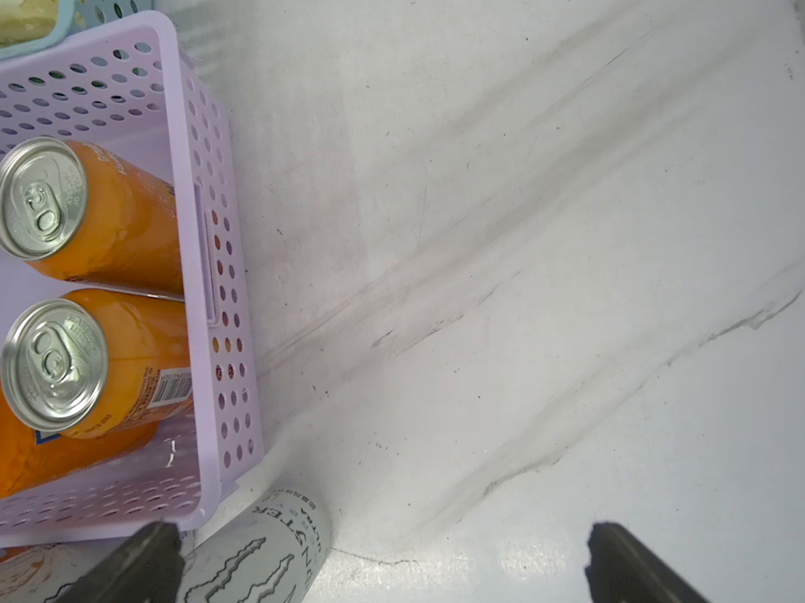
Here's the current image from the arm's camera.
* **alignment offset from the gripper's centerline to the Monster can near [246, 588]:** Left 5.9cm; down 9.2cm.
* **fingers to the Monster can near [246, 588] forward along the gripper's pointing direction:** 4.7cm.
